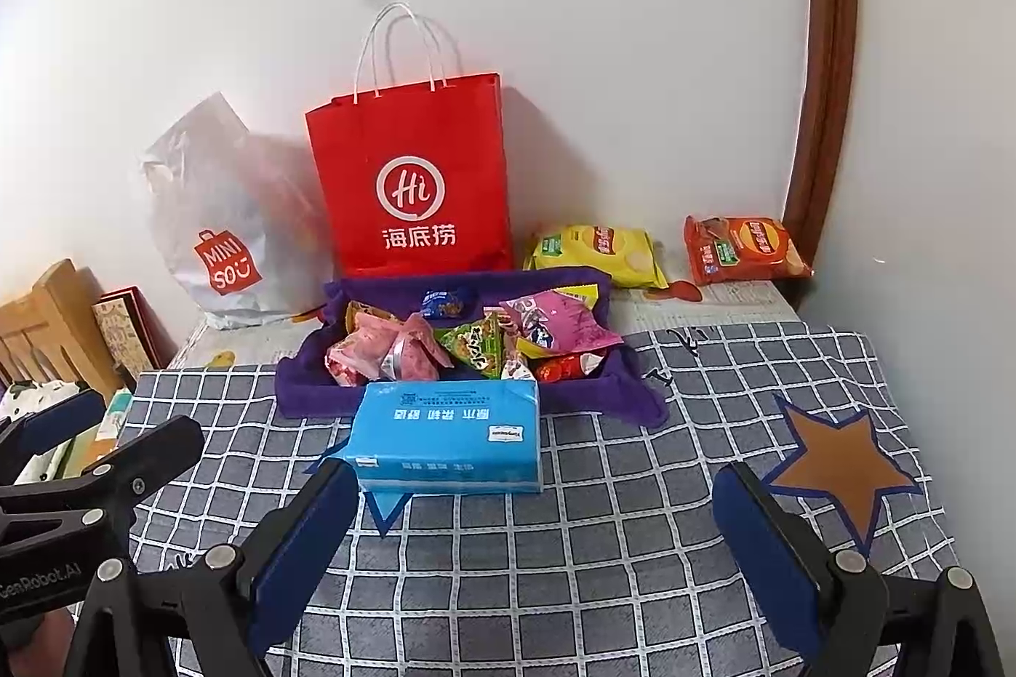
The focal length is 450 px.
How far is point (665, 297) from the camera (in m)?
0.577
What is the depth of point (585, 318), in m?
0.434
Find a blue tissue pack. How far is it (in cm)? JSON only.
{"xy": [452, 436], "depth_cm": 33.5}
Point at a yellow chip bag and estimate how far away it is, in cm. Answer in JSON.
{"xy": [621, 252], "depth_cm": 59.2}
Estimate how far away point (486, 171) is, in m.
0.485
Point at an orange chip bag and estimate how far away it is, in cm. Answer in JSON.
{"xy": [726, 249], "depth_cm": 59.7}
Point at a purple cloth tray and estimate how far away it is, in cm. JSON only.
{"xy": [306, 390], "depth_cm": 40.5}
